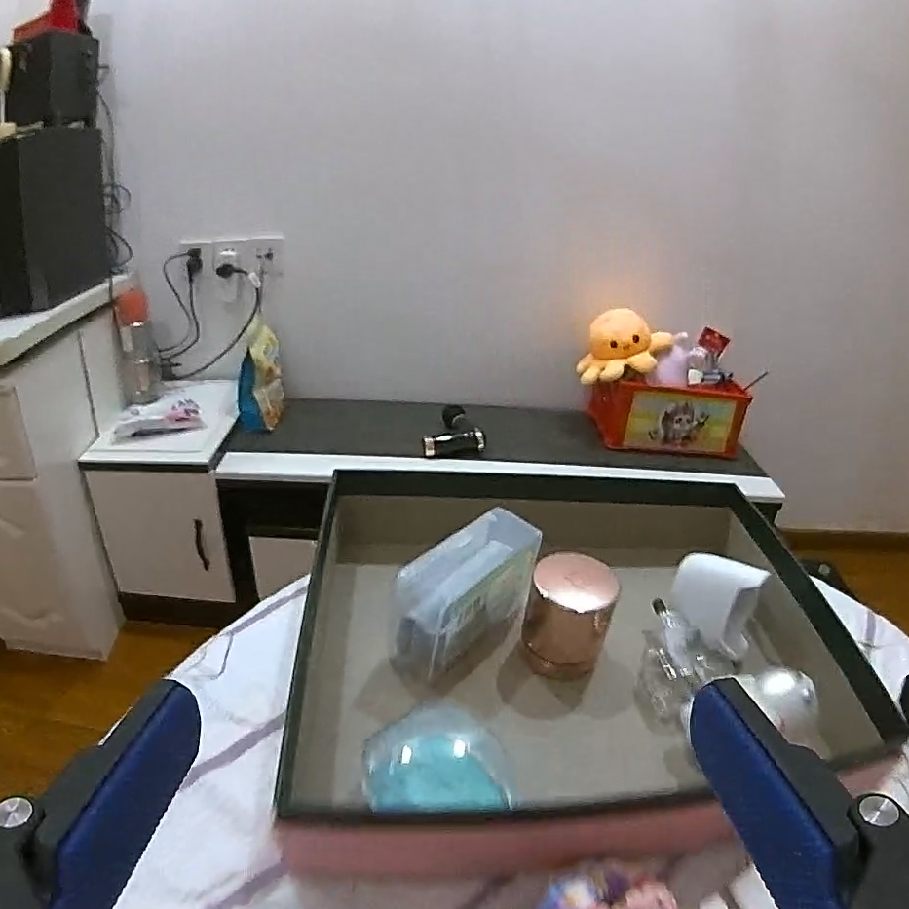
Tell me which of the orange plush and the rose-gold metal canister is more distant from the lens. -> the orange plush
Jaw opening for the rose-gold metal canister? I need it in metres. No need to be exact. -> 0.04 m
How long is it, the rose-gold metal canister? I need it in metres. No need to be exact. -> 0.07 m
